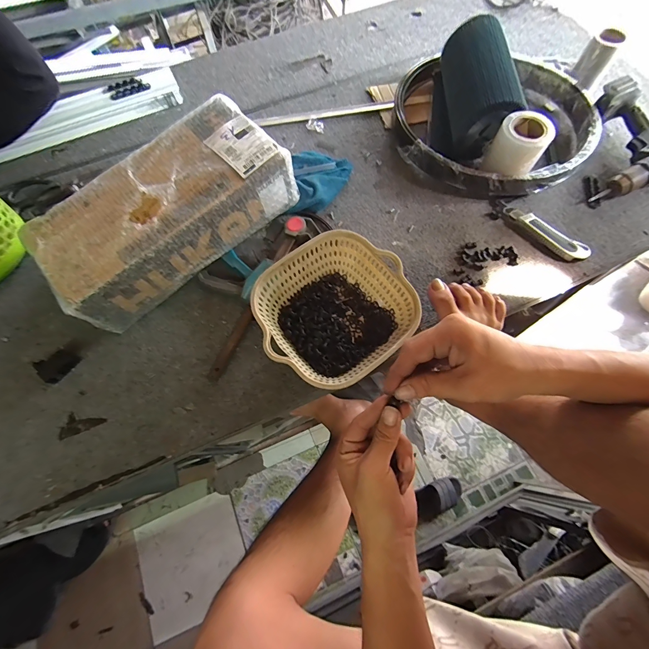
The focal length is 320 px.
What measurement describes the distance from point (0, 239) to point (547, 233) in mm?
924

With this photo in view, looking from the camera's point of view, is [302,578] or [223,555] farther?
[223,555]

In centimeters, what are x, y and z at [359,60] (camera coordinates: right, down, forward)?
(8.7, -64.7, 78.3)

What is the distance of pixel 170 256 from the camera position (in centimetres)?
46.0

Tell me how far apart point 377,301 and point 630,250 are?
0.455m

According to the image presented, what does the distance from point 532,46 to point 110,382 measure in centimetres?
119.3

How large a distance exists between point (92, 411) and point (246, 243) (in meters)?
0.360

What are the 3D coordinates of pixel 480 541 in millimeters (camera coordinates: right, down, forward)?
(592, 824, 1210)

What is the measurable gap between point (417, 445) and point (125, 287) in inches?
55.29

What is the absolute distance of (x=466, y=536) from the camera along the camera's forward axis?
121.9cm

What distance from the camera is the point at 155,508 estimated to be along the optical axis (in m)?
1.440

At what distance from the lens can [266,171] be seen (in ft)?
1.564

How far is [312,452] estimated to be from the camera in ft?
4.924

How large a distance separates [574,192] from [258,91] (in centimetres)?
70.7

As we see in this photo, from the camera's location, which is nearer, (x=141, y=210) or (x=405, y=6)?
(x=141, y=210)

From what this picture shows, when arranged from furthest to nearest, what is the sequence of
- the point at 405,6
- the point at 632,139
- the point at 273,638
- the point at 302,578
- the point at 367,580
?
the point at 405,6
the point at 632,139
the point at 302,578
the point at 273,638
the point at 367,580

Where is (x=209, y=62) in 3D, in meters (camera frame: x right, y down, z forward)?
(-0.290, -0.659, 0.803)

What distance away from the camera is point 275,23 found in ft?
5.035

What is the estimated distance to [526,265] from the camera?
552mm

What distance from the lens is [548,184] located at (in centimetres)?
57.5

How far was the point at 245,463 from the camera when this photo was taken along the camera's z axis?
4.876 feet

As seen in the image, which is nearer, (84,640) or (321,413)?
(321,413)

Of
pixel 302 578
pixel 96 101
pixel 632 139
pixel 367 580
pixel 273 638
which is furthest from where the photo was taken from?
pixel 96 101
